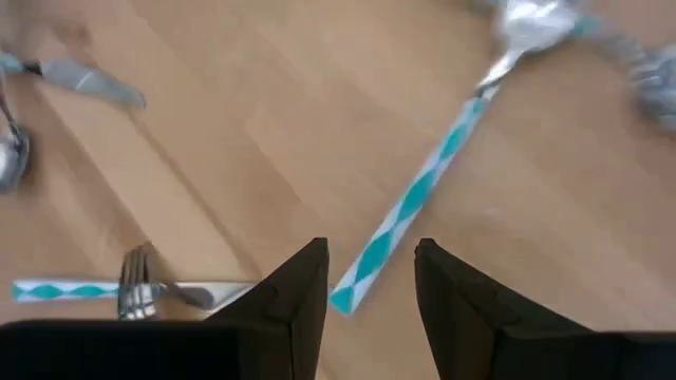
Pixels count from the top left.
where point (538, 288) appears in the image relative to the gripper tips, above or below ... Below.
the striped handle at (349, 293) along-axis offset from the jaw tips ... 0.050 meters.
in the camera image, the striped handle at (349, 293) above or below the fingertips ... Below.
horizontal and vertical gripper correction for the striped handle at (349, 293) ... Left by 0.006 meters, down by 0.055 meters.
